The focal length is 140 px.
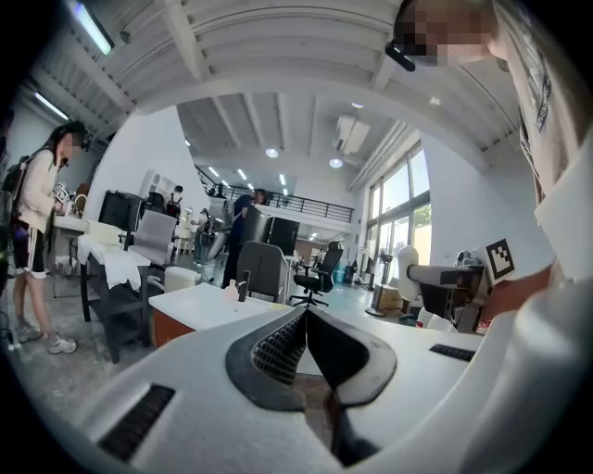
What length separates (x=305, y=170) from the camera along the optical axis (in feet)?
21.522

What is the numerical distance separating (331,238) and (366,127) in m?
4.897

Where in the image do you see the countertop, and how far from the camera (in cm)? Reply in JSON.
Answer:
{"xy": [199, 305], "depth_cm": 52.7}

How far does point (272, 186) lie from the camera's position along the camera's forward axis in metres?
7.256

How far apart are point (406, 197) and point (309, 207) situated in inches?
161.33

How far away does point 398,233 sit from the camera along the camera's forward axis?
344.5 centimetres

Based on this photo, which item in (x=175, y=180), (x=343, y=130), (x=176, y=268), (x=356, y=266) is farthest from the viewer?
(x=356, y=266)

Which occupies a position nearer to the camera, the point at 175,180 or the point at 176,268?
the point at 176,268

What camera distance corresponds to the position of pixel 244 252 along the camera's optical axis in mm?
1085

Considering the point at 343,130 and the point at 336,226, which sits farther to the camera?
the point at 336,226

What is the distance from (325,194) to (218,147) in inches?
249.48

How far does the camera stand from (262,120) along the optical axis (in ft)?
15.952

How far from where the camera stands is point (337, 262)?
1.999 m

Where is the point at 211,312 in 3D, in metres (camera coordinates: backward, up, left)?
(-0.514, -0.333, 0.390)

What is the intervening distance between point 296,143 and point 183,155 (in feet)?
15.718

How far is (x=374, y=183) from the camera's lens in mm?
5336

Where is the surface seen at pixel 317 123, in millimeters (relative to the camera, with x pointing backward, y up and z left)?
(-4568, 4412, -652)

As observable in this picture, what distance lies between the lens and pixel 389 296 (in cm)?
231.8
